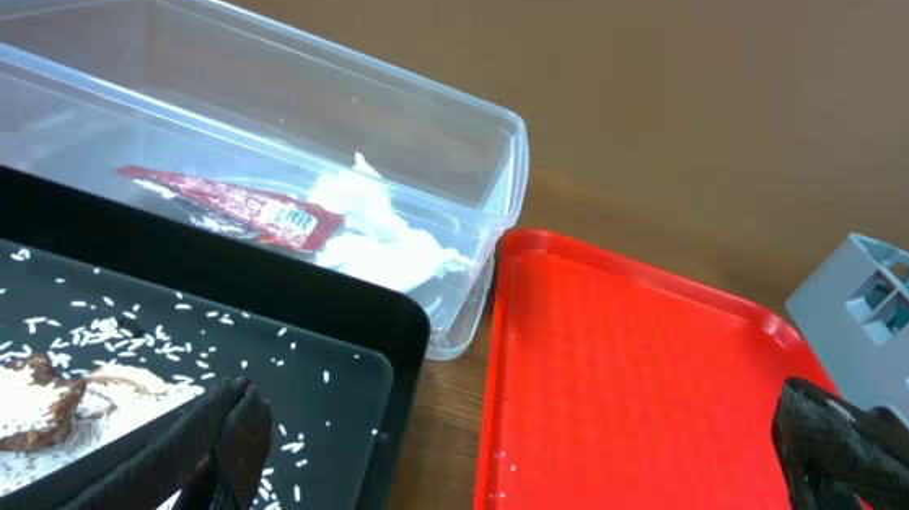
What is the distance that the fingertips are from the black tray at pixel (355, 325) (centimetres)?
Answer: About 23.4 cm from the black tray at pixel (355, 325).
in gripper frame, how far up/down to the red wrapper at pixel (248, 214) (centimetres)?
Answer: The up/down move of the end effector in its own frame that lines it up with the red wrapper at pixel (248, 214) is 6.5 cm down.
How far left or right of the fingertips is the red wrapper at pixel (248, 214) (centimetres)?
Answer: 16.4 cm left to line up with the red wrapper at pixel (248, 214).
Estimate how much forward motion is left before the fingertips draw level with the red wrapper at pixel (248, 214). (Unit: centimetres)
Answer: 21.3 cm in the pointing direction.
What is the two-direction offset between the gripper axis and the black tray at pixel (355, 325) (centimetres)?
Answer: In gripper coordinates, pointing the fingers straight at the black tray at pixel (355, 325) calls for a shift of 9.6 cm left and 11.9 cm down.
